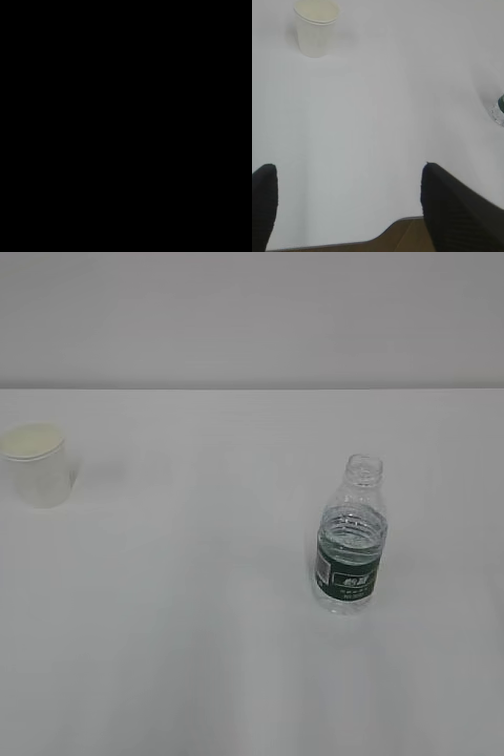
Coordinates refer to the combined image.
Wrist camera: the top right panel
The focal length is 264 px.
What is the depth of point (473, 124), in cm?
47.8
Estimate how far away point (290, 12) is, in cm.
55.2
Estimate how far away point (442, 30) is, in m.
0.618
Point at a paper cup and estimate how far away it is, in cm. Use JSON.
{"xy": [316, 26], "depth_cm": 42.9}
